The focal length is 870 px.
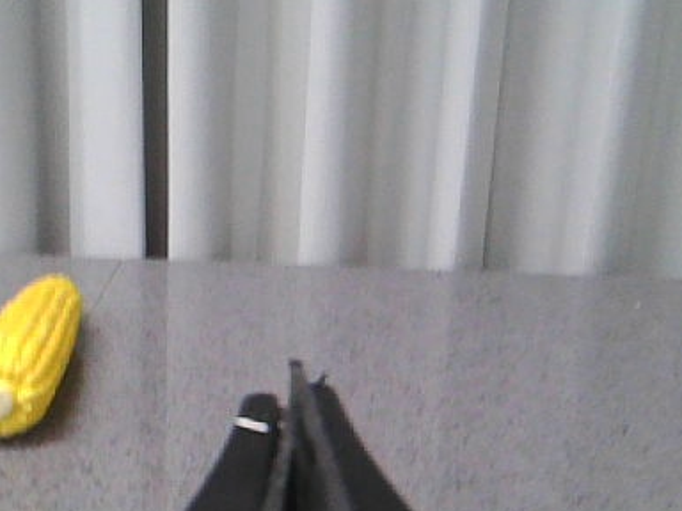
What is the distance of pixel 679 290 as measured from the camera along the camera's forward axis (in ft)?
2.50

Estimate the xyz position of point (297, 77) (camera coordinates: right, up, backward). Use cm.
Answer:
(-3.5, 14.5, -70.4)

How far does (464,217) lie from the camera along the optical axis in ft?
2.43

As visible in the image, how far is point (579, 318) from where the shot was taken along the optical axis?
680mm

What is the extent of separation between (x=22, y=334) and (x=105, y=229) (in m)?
0.29

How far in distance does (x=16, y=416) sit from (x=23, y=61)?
15.13 inches

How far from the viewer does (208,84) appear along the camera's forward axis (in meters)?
0.70

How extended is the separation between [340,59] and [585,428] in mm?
338

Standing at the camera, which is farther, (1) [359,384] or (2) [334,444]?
(1) [359,384]

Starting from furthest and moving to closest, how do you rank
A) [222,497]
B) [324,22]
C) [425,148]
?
[425,148] > [324,22] > [222,497]

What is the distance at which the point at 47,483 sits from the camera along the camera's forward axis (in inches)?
16.58

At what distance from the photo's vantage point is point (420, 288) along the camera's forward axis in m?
0.72

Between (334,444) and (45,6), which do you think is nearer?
(334,444)

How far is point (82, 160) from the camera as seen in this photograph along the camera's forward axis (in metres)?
0.73

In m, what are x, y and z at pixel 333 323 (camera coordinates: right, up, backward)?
(-0.006, -0.049, -0.637)

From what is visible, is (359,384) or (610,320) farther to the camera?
(610,320)

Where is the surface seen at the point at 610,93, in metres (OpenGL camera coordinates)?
(0.215, 0.131, -0.719)

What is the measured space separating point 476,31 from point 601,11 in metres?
0.10

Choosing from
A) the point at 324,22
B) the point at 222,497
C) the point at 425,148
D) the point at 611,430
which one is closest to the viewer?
the point at 222,497

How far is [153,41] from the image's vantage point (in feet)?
2.33

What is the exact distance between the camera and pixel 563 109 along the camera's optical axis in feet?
2.43

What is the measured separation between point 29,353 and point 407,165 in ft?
1.27

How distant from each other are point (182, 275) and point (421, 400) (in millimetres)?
265
